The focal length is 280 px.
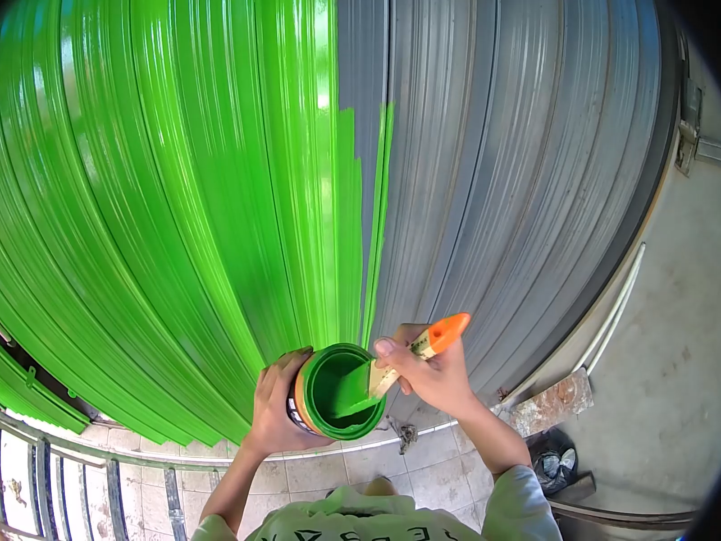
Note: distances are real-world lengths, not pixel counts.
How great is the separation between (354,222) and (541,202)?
419 mm

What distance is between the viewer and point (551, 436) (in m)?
1.134

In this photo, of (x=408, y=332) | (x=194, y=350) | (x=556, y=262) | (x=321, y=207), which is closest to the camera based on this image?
(x=408, y=332)

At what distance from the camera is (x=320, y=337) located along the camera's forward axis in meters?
0.590

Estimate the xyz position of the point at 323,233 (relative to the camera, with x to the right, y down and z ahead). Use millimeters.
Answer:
(-53, -53, 398)

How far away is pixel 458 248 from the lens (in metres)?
0.553

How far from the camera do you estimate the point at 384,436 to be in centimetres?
120.0

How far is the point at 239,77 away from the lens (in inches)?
9.84

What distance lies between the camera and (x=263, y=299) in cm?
48.1

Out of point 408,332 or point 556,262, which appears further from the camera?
point 556,262

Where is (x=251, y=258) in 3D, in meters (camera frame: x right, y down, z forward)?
(-0.171, -0.020, 0.416)

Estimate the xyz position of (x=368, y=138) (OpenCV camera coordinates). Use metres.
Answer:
(0.013, -0.178, 0.346)

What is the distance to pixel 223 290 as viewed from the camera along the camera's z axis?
1.661 ft

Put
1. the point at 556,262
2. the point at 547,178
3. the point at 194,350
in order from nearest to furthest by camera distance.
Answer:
the point at 547,178 < the point at 194,350 < the point at 556,262

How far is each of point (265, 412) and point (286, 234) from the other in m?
0.275

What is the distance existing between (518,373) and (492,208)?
1145 millimetres

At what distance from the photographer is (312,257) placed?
444mm

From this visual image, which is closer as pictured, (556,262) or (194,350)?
(194,350)

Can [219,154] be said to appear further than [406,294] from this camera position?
No

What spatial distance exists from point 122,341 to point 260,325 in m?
0.357

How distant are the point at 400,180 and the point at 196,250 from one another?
1.172ft

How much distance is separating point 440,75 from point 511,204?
26.8 centimetres

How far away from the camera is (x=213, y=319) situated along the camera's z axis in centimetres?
51.6
